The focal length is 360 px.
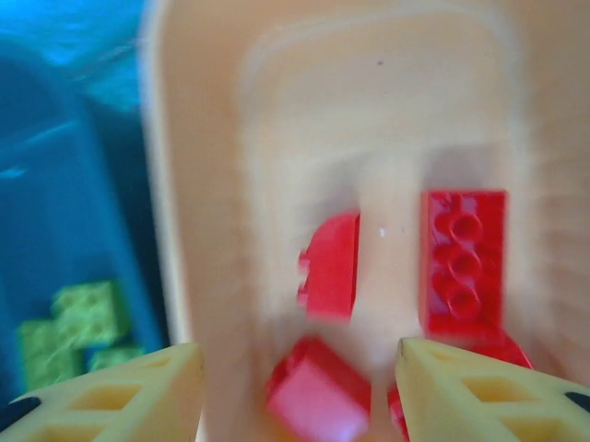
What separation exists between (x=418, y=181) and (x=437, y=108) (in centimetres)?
3.6

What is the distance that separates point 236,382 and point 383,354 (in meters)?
0.076

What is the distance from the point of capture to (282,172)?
7.42 inches

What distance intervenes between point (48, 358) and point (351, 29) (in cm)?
25.0

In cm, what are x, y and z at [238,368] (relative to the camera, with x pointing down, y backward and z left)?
(6.9, -16.8, 2.7)

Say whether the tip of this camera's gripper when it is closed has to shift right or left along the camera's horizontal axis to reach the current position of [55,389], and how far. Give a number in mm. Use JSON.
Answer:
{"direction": "left", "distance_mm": 47}

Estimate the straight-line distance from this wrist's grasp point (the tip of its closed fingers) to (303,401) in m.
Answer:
0.083

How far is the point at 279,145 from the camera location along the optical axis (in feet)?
0.616

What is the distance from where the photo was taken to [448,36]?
169 millimetres

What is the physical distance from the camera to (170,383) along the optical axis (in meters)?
0.071

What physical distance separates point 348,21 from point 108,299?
0.192m

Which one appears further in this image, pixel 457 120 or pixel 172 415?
pixel 457 120

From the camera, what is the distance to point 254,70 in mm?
181

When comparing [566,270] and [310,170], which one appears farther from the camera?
[310,170]

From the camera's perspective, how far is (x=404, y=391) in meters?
0.088

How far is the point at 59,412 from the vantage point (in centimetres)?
6.0

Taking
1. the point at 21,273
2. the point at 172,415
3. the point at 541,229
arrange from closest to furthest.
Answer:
1. the point at 172,415
2. the point at 541,229
3. the point at 21,273

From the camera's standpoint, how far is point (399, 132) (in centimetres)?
17.7

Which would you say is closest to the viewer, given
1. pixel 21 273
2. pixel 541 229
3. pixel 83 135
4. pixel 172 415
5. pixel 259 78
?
pixel 172 415

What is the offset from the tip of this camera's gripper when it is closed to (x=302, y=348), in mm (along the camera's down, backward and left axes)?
(27, -82, -2)

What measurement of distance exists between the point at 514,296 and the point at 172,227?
0.517 feet

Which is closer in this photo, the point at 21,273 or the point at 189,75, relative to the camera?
the point at 189,75

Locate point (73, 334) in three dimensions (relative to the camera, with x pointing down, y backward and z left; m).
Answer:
(0.064, -0.200, 0.125)

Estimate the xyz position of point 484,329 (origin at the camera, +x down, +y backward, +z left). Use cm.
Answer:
(4.7, -15.6, -8.2)

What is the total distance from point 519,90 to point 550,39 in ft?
0.078

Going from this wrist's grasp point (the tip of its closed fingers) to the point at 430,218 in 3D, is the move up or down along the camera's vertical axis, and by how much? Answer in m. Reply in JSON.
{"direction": "up", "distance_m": 0.037}

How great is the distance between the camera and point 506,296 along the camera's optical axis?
0.170 metres
